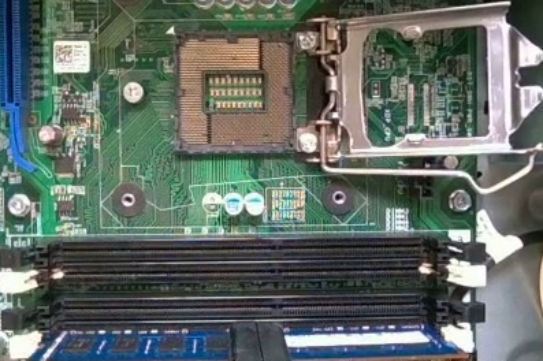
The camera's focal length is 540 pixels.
Judging by the image, how wide do you think the open processor socket is in metres? Just the number.
0.040
What is the depth value of the ram in metres? Just the number.
0.179
Compute the depth of the open processor socket in camera coordinates. Give it in metres. Just the number.
0.192
